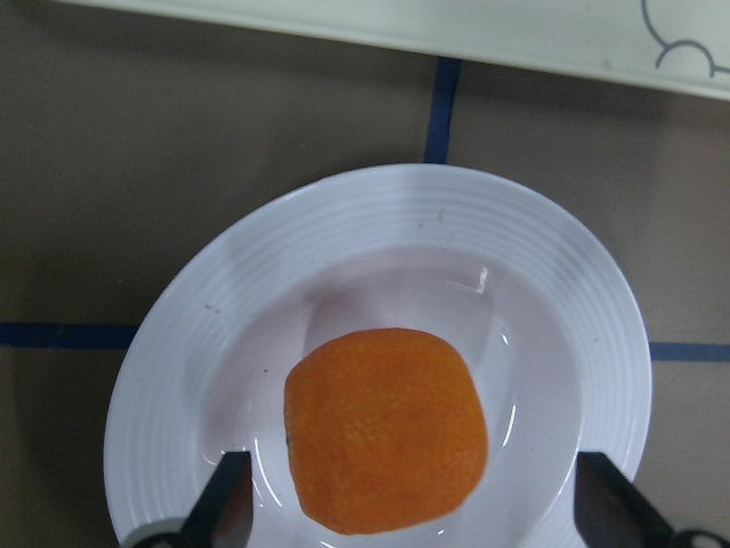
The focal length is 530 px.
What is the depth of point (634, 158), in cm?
26.0
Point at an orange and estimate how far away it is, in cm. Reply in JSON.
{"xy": [383, 419], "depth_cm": 19.1}
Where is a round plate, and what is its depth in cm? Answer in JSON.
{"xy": [454, 254], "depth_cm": 22.2}
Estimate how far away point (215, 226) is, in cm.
22.8
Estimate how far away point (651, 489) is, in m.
0.294
